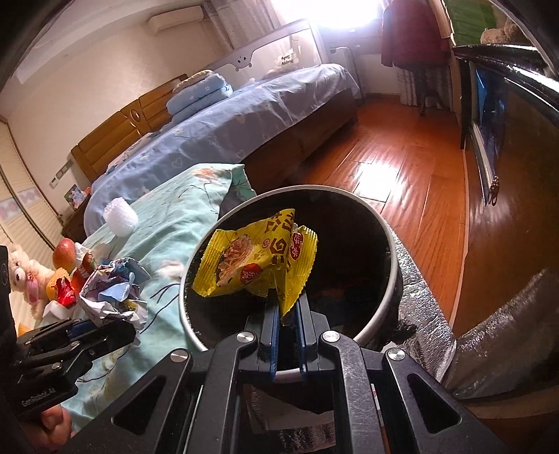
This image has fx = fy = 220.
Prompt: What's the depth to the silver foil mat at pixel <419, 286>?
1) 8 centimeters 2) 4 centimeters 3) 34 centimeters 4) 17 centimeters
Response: 3

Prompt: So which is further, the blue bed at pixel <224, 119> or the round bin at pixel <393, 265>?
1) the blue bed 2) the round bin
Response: 1

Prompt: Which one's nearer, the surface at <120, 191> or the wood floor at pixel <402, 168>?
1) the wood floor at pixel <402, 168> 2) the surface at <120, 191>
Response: 2

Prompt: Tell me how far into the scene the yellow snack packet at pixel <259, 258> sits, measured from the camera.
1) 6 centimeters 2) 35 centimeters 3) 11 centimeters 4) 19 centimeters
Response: 3

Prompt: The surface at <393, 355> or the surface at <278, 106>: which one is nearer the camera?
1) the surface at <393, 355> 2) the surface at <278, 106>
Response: 1

